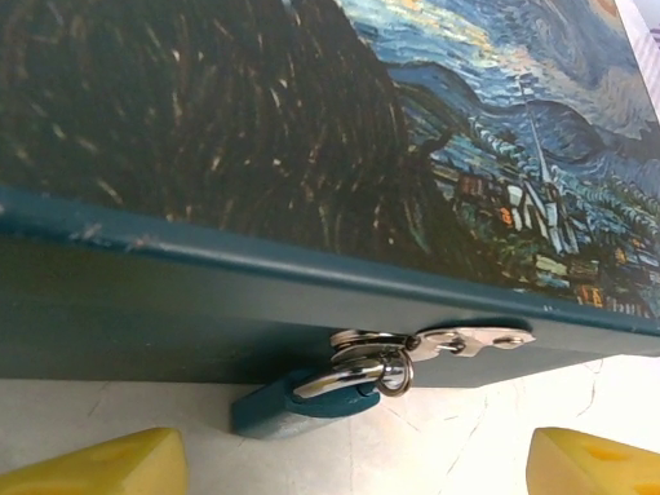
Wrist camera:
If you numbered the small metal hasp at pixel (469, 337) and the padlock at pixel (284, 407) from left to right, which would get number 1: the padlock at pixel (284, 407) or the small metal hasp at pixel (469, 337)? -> The padlock.
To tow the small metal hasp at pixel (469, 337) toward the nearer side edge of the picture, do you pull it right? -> Yes.
